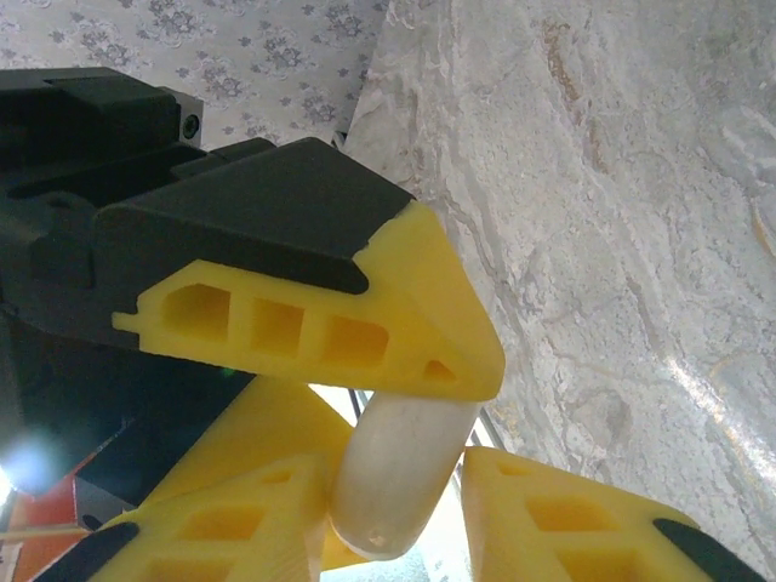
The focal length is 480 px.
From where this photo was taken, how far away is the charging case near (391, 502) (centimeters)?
8.7 cm
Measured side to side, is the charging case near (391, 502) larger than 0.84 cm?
Yes
